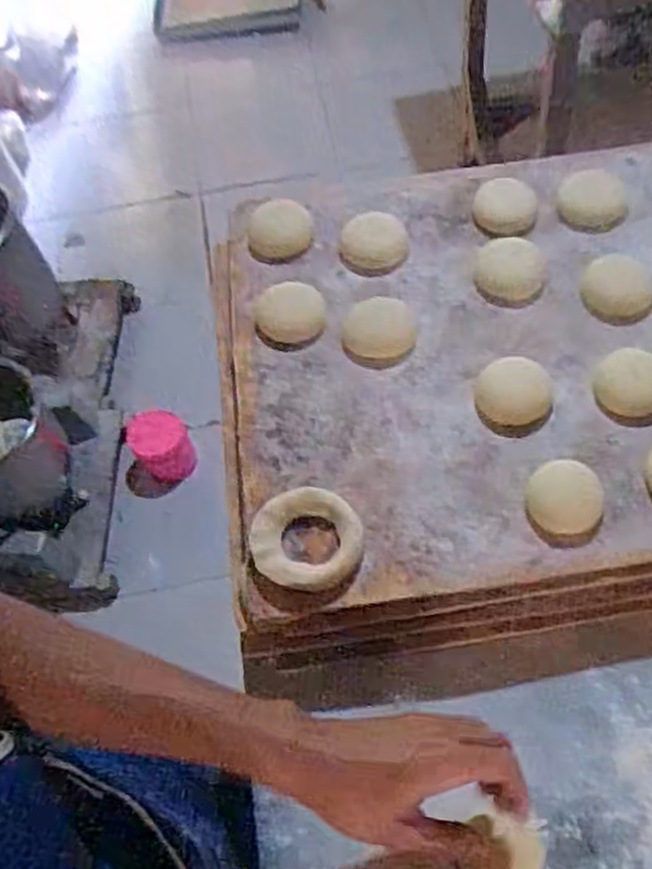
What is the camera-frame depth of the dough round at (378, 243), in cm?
65.2
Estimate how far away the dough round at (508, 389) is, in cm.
57.2
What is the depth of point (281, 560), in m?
0.510
